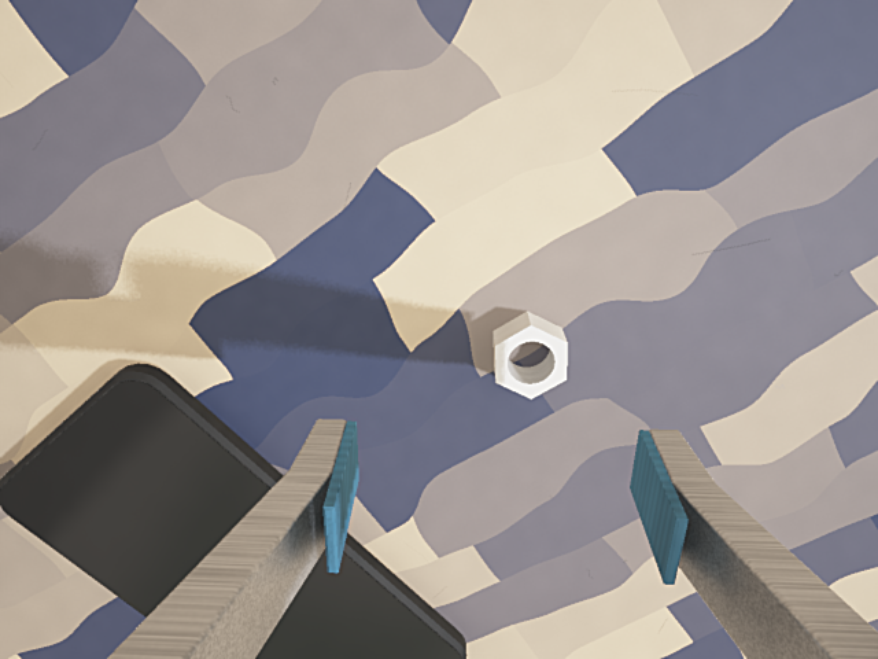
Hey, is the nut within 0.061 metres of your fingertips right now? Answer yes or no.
yes

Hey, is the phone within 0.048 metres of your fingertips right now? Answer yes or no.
no

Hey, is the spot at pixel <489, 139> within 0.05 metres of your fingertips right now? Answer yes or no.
no

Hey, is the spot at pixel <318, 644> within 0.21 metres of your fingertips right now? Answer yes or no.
yes

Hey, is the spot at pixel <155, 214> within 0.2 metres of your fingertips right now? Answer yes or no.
yes

